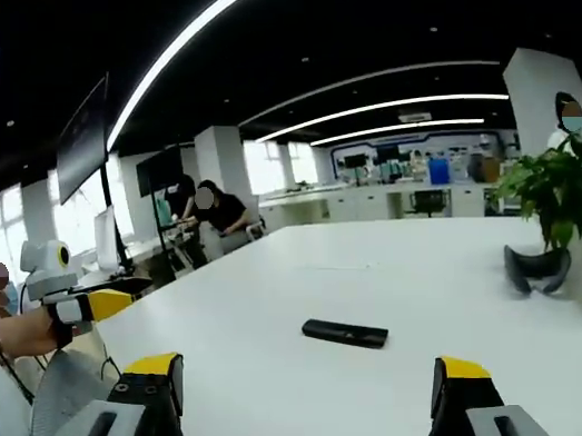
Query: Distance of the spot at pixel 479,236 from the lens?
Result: Looks like 0.623 meters.
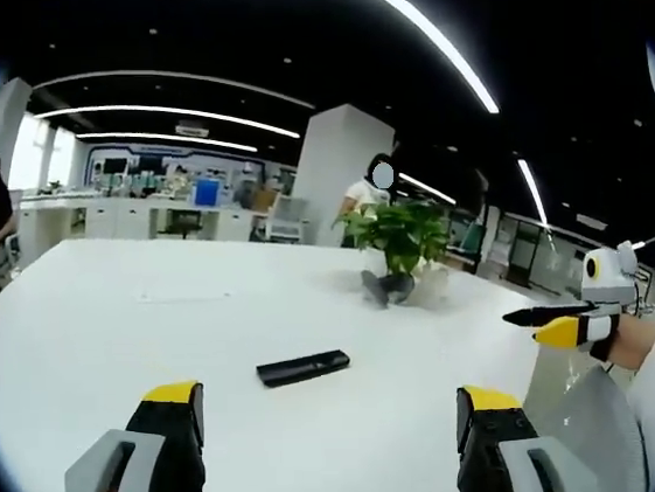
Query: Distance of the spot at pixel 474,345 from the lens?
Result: Looks like 0.490 meters.
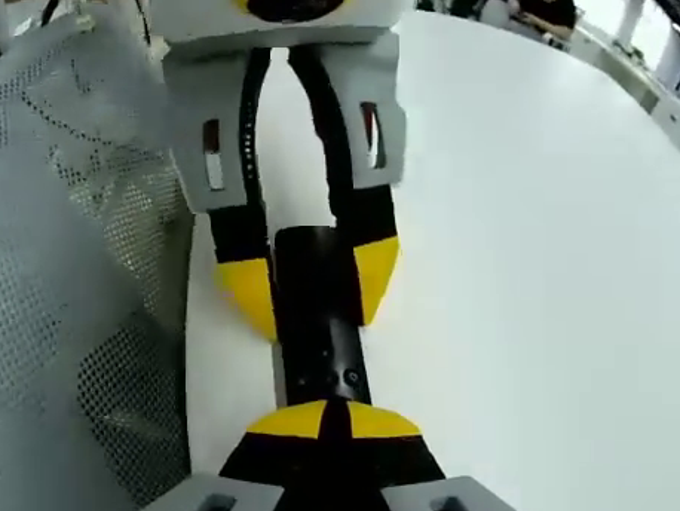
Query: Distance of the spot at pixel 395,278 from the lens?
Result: Looks like 0.182 meters.
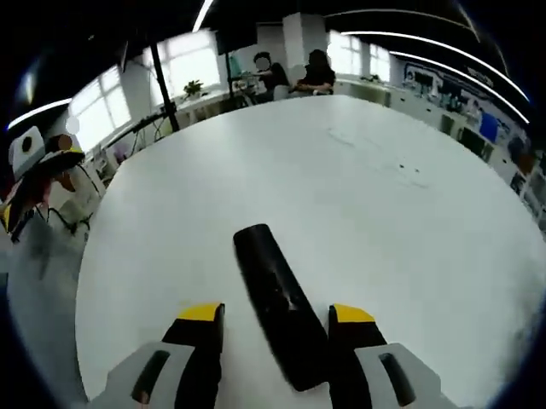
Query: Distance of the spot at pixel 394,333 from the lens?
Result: Looks like 0.098 meters.
